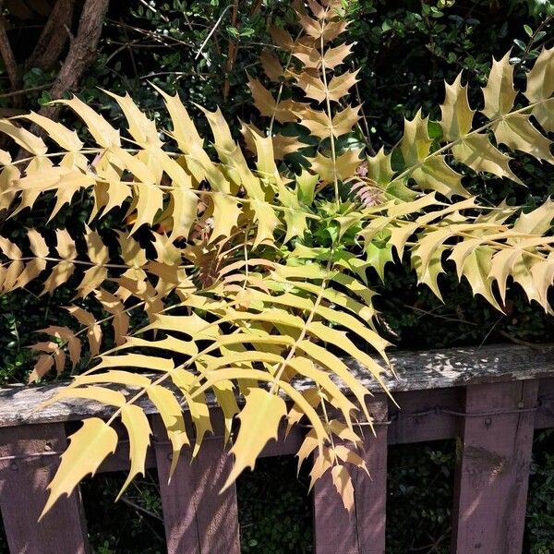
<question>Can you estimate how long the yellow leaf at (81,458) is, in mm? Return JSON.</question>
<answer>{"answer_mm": 122}</answer>
